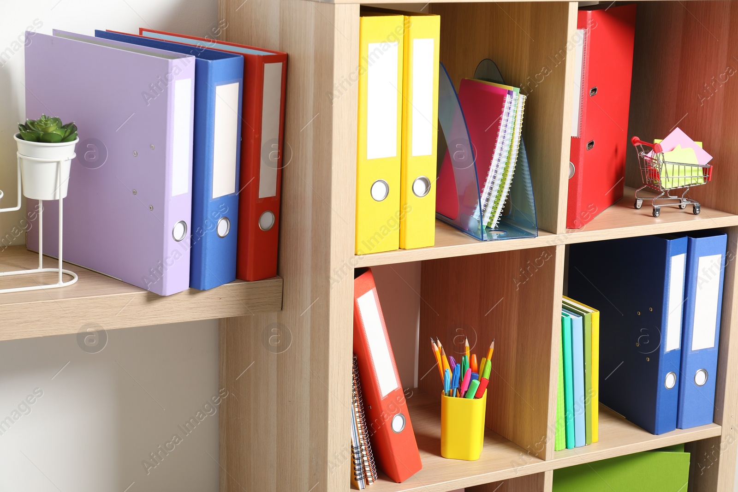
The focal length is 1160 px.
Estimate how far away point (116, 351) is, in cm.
186.0
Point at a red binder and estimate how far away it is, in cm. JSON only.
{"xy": [254, 153], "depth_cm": 157.8}
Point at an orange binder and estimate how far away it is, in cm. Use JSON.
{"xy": [382, 385], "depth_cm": 167.2}
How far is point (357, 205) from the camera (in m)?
1.55
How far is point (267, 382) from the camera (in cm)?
174.8
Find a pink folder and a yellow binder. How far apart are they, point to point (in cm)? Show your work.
Pink folder: pixel (120, 155), depth ≈ 155.7 cm
Yellow binder: pixel (380, 133), depth ≈ 153.9 cm
Offset across the image ≈ 35.0 cm
Depth offset = 155.7 - 153.9 = 1.8 cm
Straight-line distance = √(offset across the image² + depth offset²) = √(35.0² + 1.8²) = 35.0 cm
